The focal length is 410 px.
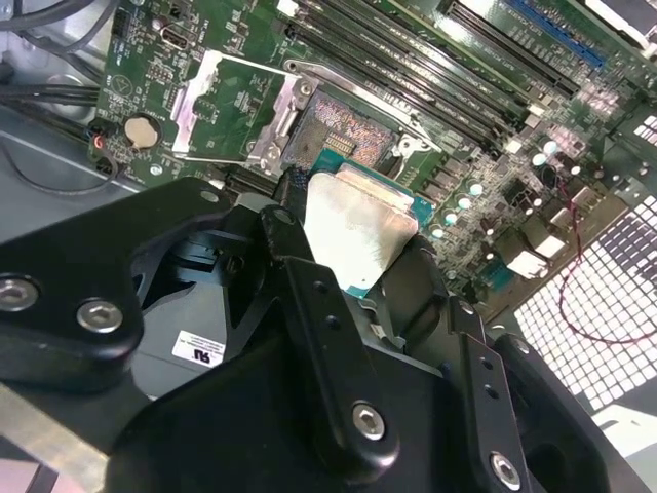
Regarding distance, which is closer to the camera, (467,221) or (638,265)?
(638,265)

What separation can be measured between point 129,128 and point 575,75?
0.872 feet

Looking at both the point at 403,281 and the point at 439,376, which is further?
the point at 403,281

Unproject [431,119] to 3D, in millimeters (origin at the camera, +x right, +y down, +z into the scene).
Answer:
(64, -76, 247)

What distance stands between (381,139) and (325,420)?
0.709 ft

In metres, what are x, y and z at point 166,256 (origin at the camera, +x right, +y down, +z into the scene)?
(-0.039, 0.003, 0.098)

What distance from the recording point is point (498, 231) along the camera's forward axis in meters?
0.294

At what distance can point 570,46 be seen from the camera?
218mm

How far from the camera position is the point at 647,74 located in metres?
0.175

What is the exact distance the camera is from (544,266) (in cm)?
27.4

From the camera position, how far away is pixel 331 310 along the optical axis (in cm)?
8.1

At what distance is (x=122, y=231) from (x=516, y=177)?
0.256m

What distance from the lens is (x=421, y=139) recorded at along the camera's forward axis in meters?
0.254

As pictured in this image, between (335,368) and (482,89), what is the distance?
0.219 m

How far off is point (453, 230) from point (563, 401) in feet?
0.678

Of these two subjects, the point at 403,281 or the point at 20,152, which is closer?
the point at 403,281

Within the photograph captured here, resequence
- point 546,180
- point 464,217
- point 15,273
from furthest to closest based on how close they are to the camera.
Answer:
point 464,217
point 546,180
point 15,273

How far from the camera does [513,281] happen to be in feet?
0.982

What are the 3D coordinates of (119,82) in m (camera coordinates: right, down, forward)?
(-0.123, -0.096, 0.240)

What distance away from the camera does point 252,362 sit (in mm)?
71

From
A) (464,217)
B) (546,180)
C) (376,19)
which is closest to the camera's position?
(376,19)

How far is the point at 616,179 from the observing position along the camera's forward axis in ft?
0.829

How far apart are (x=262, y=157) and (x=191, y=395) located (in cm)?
21.5
